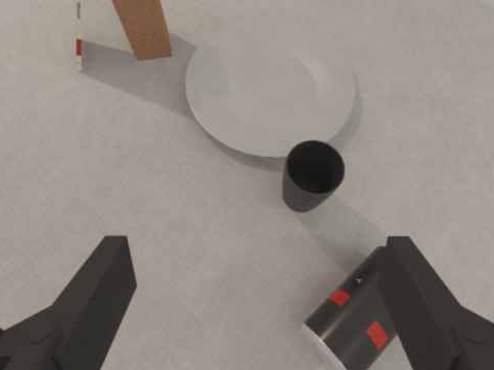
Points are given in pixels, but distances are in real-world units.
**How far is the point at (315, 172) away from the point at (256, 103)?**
approximately 13.1 cm

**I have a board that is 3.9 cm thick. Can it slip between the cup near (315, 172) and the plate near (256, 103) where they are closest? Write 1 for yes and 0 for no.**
0

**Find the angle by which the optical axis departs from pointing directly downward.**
approximately 20°

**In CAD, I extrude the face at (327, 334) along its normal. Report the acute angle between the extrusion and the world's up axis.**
approximately 30°

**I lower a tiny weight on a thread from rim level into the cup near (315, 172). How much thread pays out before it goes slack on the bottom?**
approximately 8.0 cm

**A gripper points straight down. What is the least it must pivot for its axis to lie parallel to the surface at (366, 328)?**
approximately 86°

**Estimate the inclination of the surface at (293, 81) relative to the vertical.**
approximately 90°

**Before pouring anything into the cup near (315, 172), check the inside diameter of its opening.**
approximately 5.7 cm

